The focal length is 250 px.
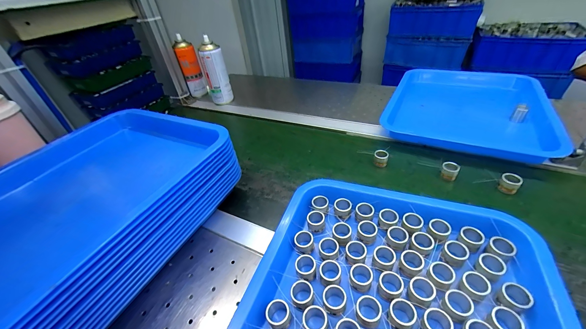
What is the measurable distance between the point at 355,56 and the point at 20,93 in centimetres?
174.0

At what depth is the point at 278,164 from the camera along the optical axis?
489 millimetres

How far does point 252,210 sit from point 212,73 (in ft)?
1.436

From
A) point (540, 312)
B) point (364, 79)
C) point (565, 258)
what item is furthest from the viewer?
point (364, 79)

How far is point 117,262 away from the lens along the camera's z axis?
257 mm

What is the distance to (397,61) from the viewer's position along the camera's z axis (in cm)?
148.1

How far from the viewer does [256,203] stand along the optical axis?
0.418 metres

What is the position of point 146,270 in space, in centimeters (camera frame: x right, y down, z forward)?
(-17.4, 12.5, 29.2)

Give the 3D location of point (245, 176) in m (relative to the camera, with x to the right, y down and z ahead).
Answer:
(-0.093, 0.024, 0.477)

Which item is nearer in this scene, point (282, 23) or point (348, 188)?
point (348, 188)

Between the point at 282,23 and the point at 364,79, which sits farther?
the point at 364,79

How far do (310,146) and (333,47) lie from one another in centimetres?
142.6

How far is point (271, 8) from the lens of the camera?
1.724 meters

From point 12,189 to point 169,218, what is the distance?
283 mm

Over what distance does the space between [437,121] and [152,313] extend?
637mm

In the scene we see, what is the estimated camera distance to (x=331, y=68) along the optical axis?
180.6cm

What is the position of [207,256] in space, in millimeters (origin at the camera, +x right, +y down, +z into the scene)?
(-119, 128, 343)

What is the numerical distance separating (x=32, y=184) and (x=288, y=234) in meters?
0.418

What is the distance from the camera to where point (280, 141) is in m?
0.553

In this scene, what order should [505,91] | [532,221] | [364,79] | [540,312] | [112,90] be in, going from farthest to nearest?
[364,79], [112,90], [505,91], [532,221], [540,312]

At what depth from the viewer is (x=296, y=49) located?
71.69 inches

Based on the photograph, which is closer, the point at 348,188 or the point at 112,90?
the point at 348,188

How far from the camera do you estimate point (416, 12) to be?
1.362 m
